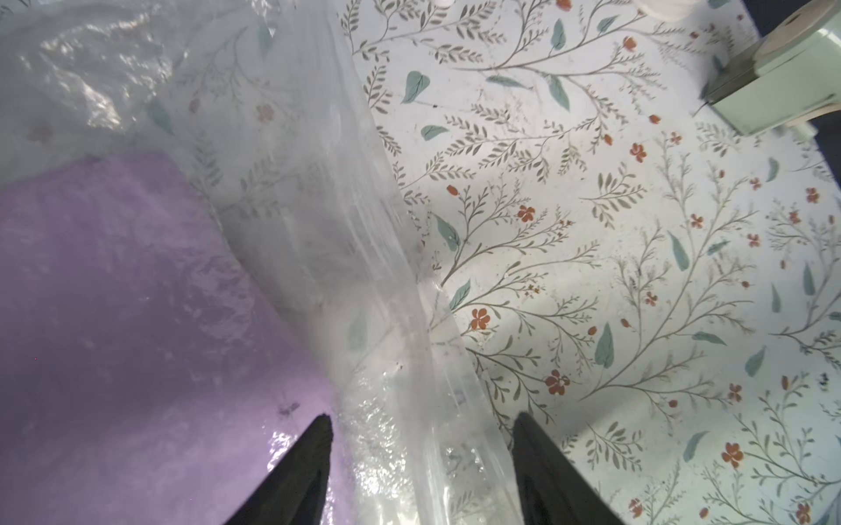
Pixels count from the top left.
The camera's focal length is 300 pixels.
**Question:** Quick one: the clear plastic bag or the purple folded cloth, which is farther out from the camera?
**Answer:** clear plastic bag

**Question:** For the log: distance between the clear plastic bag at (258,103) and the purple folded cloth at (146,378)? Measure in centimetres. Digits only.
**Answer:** 18.0

